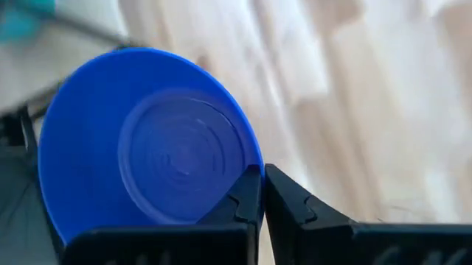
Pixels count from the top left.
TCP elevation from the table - 11 cm
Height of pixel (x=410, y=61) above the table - 0 cm
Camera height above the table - 22 cm
